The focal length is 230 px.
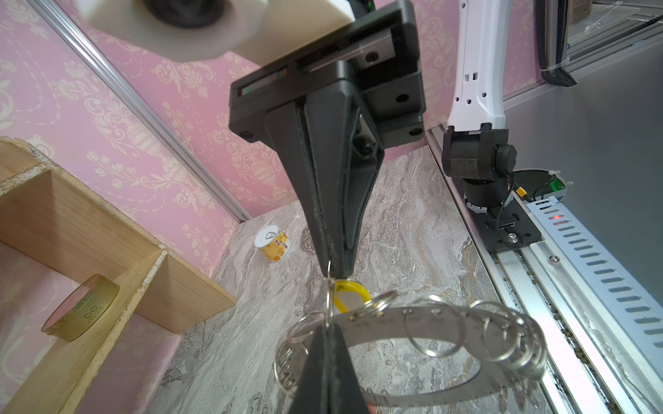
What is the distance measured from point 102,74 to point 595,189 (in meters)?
1.09

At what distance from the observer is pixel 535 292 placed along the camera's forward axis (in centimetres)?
30.1

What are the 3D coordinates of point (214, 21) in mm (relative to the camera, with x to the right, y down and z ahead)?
(-31, -47, 64)

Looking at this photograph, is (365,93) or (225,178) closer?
(365,93)

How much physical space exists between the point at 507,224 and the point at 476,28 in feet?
0.87

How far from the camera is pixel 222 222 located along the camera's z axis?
87.0cm

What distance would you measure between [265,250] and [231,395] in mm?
273

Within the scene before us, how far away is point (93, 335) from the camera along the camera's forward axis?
1.163ft

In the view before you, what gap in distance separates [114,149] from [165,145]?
14.5 centimetres

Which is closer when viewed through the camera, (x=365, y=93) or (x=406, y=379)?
(x=365, y=93)

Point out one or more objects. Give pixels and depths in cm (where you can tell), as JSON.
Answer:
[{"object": "yellow tag", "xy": [349, 297], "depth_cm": 12.3}, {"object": "flat grey ring", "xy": [431, 323]}]

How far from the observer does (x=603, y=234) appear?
305 mm

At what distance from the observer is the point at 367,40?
0.333 ft

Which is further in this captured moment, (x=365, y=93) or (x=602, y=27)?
(x=602, y=27)

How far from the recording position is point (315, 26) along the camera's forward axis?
0.10 metres

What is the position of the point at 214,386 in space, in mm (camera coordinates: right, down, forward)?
(-221, 332, 451)

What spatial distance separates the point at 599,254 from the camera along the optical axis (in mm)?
293

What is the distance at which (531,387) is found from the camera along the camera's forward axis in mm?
247
